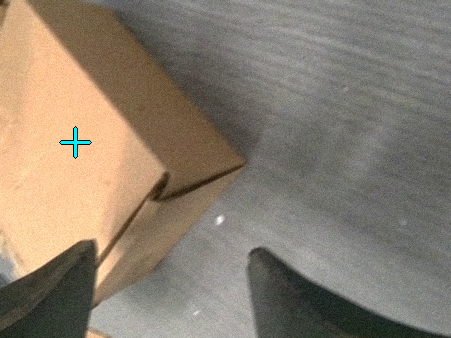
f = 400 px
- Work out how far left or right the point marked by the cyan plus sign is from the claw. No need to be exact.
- 38 mm left
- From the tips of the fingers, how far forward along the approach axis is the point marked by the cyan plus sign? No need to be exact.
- Around 38 mm
